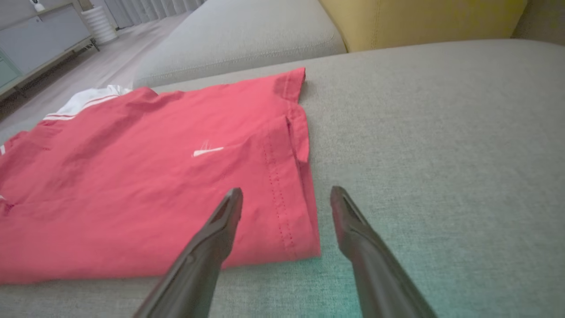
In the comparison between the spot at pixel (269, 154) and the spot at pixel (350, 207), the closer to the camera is the spot at pixel (350, 207).
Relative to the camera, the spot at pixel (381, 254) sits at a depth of 7.0 centimetres.
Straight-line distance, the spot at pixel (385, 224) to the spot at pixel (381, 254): 7.3 centimetres.
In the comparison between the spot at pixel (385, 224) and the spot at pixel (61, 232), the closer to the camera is the spot at pixel (385, 224).
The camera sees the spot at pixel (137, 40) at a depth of 237.6 centimetres.
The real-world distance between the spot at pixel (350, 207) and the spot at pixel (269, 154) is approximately 6.6 centimetres.
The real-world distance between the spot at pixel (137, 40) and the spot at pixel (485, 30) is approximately 309.3 centimetres.
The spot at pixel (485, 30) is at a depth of 39.4 centimetres.
